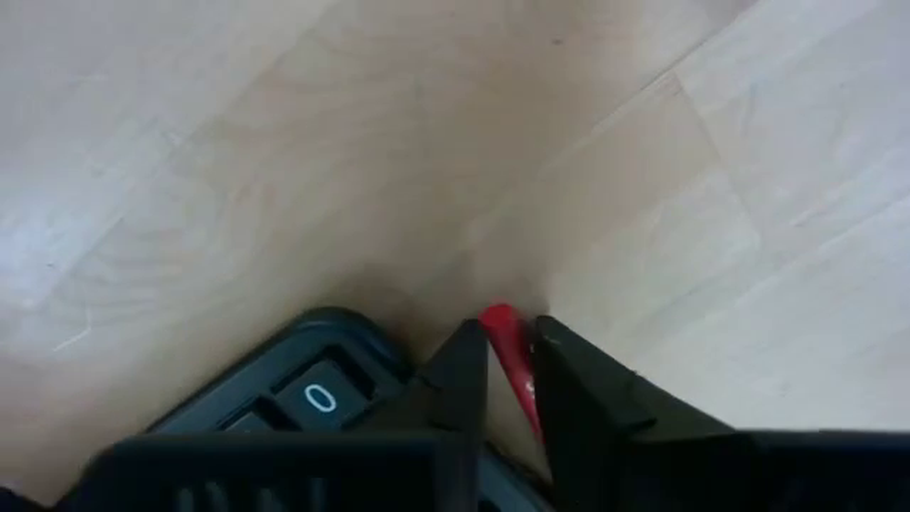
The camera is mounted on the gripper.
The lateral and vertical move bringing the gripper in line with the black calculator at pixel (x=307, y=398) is 41 mm to the left and 2 mm down.
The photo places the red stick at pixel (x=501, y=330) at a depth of 94 mm.
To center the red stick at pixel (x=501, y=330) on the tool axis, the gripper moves 2 mm to the left and 10 mm up.
